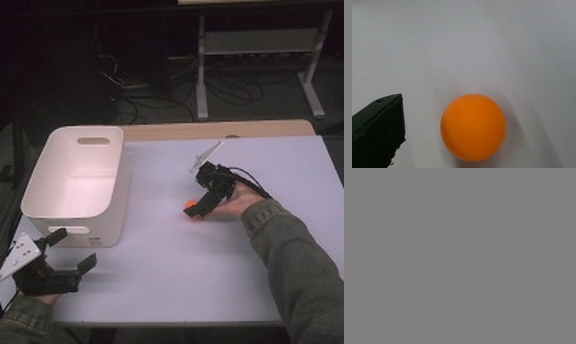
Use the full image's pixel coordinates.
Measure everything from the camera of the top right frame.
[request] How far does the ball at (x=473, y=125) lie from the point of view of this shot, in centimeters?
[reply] 9.9 cm
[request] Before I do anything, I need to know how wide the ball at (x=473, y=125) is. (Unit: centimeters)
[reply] 3.9 cm
